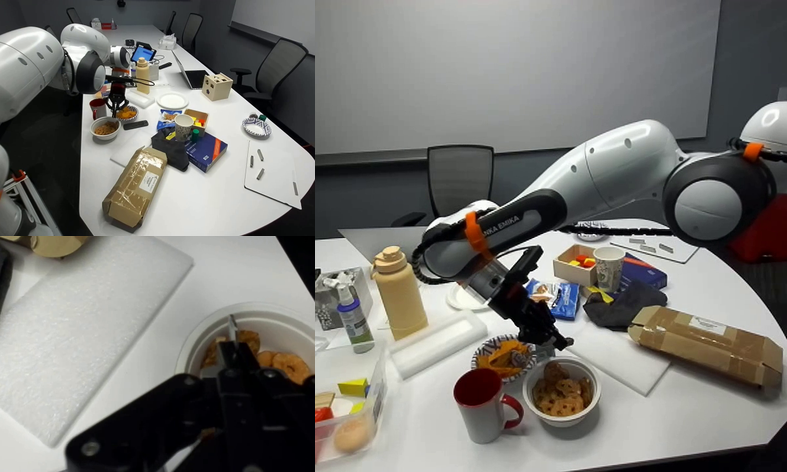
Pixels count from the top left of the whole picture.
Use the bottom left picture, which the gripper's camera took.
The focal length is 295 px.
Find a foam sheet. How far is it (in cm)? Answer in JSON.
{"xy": [86, 330], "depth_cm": 28.2}
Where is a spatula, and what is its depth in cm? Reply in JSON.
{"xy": [232, 327], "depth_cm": 22.0}
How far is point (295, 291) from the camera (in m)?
0.348
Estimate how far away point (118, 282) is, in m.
0.311
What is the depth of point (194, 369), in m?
0.242
